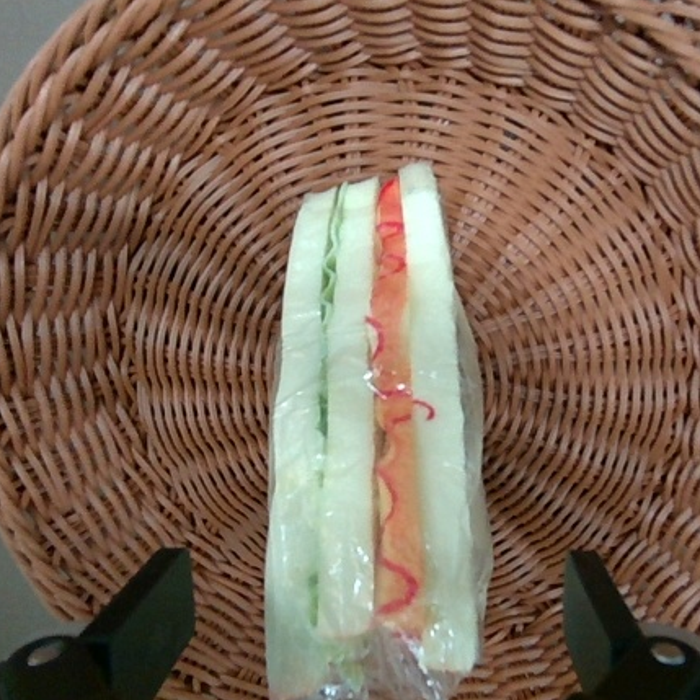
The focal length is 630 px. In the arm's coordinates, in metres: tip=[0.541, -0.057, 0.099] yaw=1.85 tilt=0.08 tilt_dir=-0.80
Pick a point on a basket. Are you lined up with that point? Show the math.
Basket: pixel (686, 284)
Spot straight below the gripper: (383, 560)
Offset right in the picture: about 0.100 m
Offset up in the picture: about 0.063 m
Picture right, in the arm's axes = (cos(yaw), sin(yaw)) = (cos(1.85), sin(1.85)) = (-0.276, 0.961)
Picture up, in the arm's axes = (-sin(yaw), cos(yaw)) = (-0.961, -0.276)
Move = offset right * picture right + offset up * picture up = 0.100 * (-0.276, 0.961) + 0.063 * (-0.961, -0.276) = (-0.088, 0.079) m
Goal = tip + move = (0.541, -0.057) + (-0.088, 0.079) = (0.453, 0.022) m
Distance to move = sqrt((-0.088)^2 + 0.079^2) = 0.118 m
Lined up (within 0.02 m)? 0.118 >= 0.02, so no
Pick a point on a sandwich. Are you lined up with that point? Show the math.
Sandwich: pixel (377, 447)
Spot straight below the gripper: (383, 560)
Offset right in the picture: about 0.000 m
Offset up in the picture: about 0.031 m
Picture right, in the arm's axes = (cos(yaw), sin(yaw)) = (cos(1.85), sin(1.85)) = (-0.276, 0.961)
Picture up, in the arm's axes = (-sin(yaw), cos(yaw)) = (-0.961, -0.276)
Move = offset right * picture right + offset up * picture up = 0.000 * (-0.276, 0.961) + 0.031 * (-0.961, -0.276) = (-0.030, -0.009) m
Goal = tip + move = (0.541, -0.057) + (-0.030, -0.009) = (0.511, -0.066) m
Distance to move = sqrt((-0.030)^2 + (-0.009)^2) = 0.031 m
Lined up (within 0.02 m)? 0.031 >= 0.02, so no
